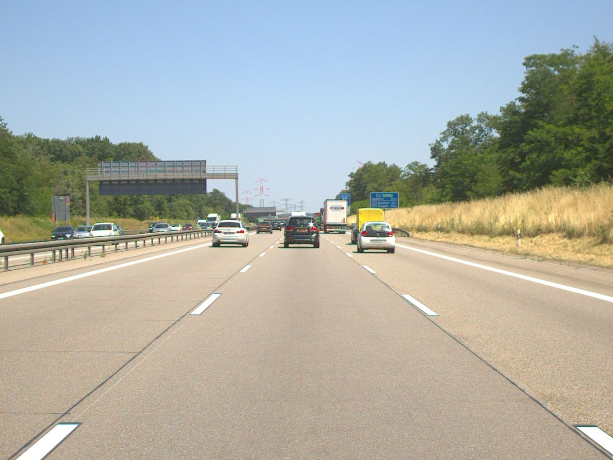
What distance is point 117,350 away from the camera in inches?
623

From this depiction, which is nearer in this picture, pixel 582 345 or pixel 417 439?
pixel 417 439

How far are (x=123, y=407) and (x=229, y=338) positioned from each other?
641 cm

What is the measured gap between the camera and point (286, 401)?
11671mm

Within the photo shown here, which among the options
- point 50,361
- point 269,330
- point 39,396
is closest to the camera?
point 39,396

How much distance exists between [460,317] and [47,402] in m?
11.2

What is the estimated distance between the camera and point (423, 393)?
12223 millimetres

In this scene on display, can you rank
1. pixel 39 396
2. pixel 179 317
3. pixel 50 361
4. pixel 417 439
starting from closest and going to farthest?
pixel 417 439 < pixel 39 396 < pixel 50 361 < pixel 179 317

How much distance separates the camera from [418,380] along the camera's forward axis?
1324cm

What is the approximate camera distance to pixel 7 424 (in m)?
10.2

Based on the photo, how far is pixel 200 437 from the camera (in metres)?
9.73

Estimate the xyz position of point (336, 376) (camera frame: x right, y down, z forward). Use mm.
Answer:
(290, 1392, 13457)

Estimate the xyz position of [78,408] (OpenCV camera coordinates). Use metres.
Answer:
(-1.81, 1.40, 11.14)

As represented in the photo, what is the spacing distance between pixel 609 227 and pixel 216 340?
43016mm

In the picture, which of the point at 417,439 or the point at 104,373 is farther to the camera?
the point at 104,373

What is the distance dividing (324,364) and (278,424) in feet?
13.5

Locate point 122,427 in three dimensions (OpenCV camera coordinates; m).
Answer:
(-1.33, 1.41, 10.14)

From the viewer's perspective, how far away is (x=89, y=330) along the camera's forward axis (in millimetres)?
18592

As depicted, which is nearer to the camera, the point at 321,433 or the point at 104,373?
the point at 321,433

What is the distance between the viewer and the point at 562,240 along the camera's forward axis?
6322cm

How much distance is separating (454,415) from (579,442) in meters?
1.48

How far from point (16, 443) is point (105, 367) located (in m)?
4.68

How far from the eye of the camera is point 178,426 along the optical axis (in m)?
10.2
